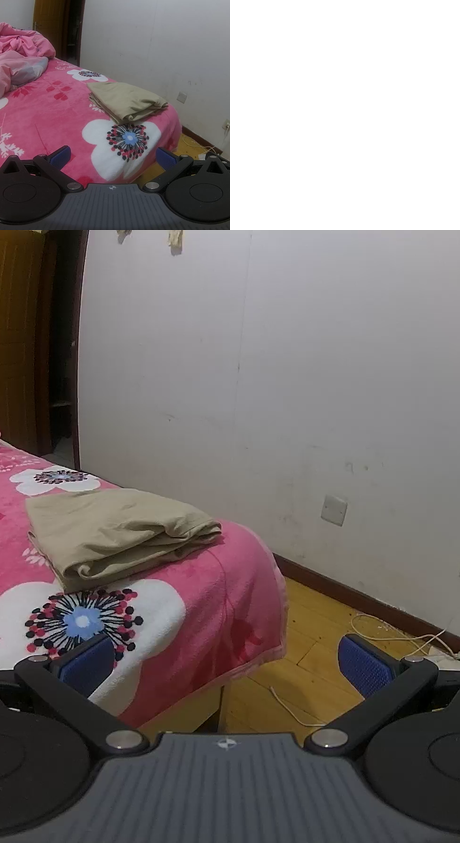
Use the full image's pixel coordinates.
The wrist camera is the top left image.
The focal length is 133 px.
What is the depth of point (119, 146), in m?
0.318
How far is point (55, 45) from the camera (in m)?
2.166
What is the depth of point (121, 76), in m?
1.506
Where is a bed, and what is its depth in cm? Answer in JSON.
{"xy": [33, 123], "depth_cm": 34.3}
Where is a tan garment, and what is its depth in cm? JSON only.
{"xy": [127, 101], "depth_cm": 40.2}
